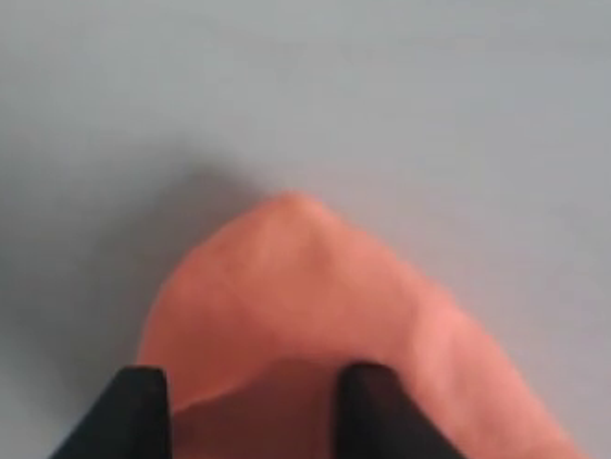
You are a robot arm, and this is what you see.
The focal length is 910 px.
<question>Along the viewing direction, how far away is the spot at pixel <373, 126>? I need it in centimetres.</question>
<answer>approx. 13.3 centimetres</answer>
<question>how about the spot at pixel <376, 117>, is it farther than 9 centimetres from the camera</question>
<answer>yes</answer>
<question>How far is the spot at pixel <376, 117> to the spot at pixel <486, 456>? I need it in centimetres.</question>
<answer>approx. 4.9 centimetres</answer>
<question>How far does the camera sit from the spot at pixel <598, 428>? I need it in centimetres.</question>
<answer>approx. 13.6 centimetres</answer>
